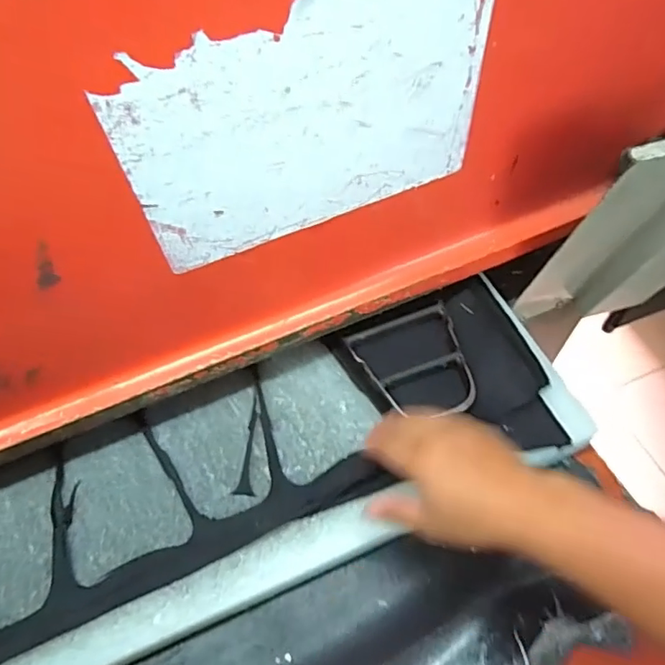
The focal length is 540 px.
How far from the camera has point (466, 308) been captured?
22.13 inches

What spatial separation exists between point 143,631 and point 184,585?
4.4 centimetres

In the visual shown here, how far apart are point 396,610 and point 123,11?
466 mm

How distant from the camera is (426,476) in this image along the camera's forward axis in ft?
1.226

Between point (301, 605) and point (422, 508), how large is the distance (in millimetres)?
175

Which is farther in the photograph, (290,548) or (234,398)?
(234,398)

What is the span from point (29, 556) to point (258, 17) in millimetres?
460

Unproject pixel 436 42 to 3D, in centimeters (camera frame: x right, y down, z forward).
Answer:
(6.7, -18.6, 34.4)

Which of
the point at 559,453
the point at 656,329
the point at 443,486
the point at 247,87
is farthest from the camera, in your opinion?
the point at 656,329

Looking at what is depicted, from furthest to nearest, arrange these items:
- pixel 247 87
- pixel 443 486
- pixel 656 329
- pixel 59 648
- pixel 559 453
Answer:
pixel 656 329
pixel 559 453
pixel 59 648
pixel 443 486
pixel 247 87

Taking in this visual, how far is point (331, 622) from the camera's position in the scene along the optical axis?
46.1cm

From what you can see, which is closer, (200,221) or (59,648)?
(200,221)

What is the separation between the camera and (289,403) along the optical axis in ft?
1.760

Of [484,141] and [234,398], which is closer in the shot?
[484,141]

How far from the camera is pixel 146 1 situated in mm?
256

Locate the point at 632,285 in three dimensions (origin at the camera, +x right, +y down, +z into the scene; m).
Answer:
(0.339, -0.053, 0.608)

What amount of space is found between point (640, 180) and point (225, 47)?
1.071ft

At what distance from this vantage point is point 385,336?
0.553 m

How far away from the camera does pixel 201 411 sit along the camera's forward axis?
1.755 ft

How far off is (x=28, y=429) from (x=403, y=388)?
337 millimetres

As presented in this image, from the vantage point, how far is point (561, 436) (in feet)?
1.651

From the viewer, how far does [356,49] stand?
32.4 cm

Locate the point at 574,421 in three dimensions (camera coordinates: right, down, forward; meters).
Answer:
(0.229, 0.085, 0.510)
